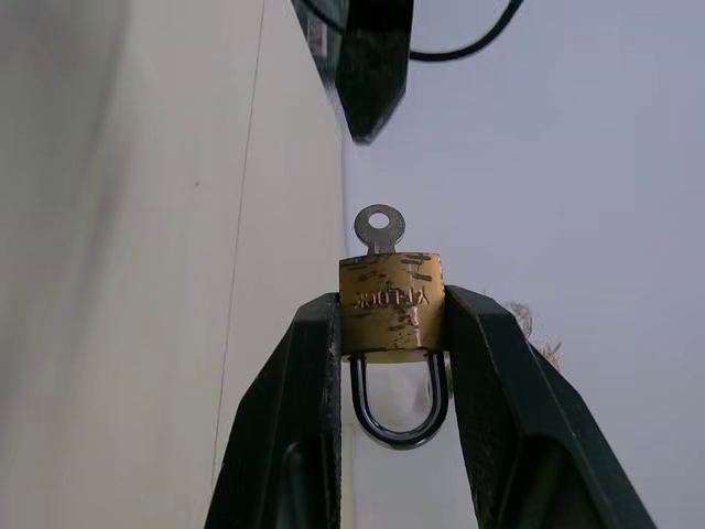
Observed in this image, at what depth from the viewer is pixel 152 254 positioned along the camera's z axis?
261mm

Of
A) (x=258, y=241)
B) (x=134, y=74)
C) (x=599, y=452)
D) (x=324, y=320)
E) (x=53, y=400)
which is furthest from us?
(x=258, y=241)

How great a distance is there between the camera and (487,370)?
2.75 inches

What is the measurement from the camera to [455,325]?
0.297 feet

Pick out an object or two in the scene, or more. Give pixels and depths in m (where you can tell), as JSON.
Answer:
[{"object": "key", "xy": [380, 228], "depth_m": 0.111}, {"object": "silvery shackle", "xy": [398, 408]}, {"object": "brass padlock", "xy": [391, 304], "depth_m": 0.094}]

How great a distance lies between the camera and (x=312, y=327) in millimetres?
81

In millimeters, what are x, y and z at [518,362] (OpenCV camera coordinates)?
(27, 15, 68)

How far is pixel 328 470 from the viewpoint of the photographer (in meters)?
0.063

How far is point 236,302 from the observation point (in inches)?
13.67

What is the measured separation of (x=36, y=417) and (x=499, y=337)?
192 millimetres

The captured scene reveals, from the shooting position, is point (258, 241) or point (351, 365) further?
point (258, 241)

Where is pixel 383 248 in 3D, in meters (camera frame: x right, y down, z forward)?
(0.009, -0.004, 0.108)

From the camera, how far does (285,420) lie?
6.3 cm

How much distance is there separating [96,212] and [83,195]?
1.0cm

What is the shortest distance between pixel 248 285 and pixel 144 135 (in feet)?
0.489

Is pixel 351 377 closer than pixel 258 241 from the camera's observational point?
Yes

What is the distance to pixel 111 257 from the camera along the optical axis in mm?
231

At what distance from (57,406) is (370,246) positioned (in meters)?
0.167
